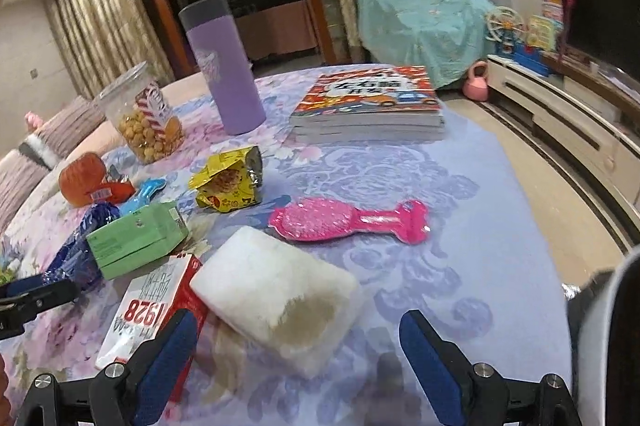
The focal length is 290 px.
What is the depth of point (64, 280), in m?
0.164
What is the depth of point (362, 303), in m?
0.142
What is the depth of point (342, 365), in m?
0.123
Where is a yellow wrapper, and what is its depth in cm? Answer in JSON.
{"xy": [229, 180], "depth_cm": 22.1}
